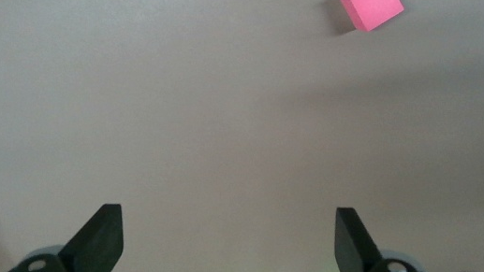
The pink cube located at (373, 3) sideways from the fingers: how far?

Estimate: 7.1 in right.

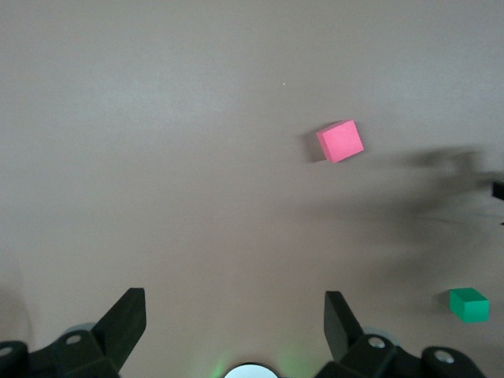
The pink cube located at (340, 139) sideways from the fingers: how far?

Estimate: 6.5 in right.

